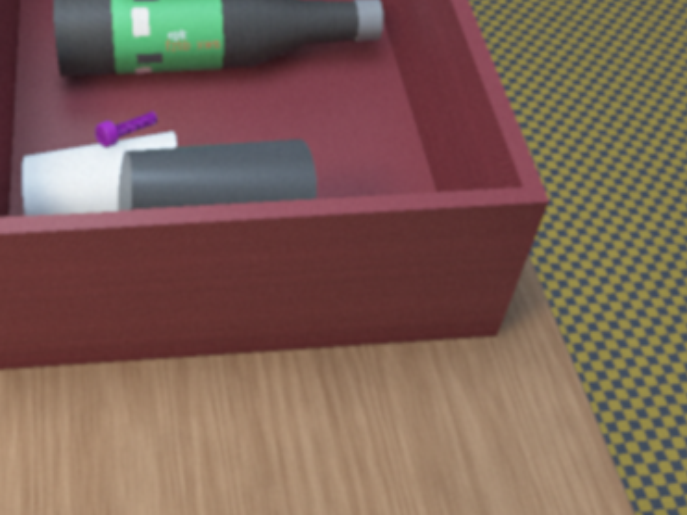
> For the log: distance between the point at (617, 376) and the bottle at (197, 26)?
about 92.6 centimeters
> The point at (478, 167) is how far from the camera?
about 61.2 centimeters
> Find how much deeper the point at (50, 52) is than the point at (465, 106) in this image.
about 12.0 centimeters
